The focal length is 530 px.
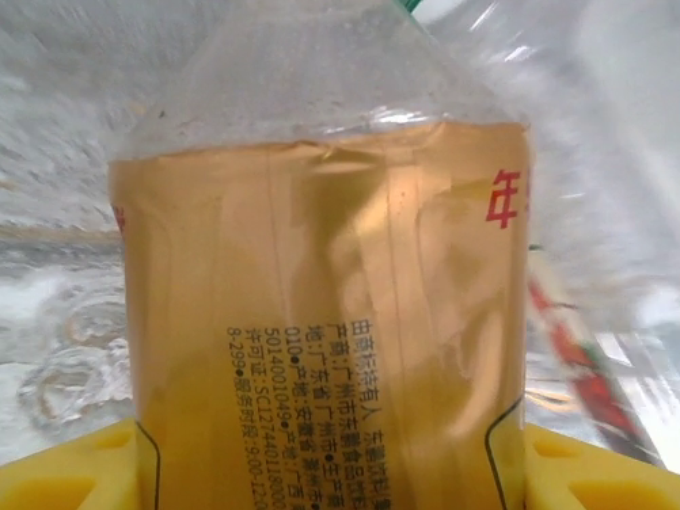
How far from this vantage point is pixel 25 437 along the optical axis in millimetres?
174

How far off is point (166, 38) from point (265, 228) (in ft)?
0.42

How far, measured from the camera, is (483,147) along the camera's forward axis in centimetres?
6.9

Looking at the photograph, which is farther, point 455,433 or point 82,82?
point 82,82

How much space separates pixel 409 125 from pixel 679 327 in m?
0.18

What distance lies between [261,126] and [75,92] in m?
0.13

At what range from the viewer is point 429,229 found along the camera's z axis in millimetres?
66

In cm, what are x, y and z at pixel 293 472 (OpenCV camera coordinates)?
(-0.6, 2.7, 6.5)

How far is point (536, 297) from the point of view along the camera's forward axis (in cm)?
18.7

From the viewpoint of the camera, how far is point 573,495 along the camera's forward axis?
66 mm

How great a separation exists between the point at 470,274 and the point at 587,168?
0.14 m

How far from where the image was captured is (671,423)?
198 millimetres

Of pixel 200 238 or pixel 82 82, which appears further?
pixel 82 82

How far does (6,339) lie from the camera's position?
0.17 meters

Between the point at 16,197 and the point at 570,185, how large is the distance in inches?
7.20

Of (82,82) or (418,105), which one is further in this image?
(82,82)

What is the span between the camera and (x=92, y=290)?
0.562ft

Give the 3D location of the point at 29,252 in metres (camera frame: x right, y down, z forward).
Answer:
(-0.100, -0.001, 0.168)

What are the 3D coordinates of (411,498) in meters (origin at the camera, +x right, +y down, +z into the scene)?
(0.009, 0.030, 0.066)

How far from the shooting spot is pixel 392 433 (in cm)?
6.5

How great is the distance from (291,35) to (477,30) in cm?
11.6
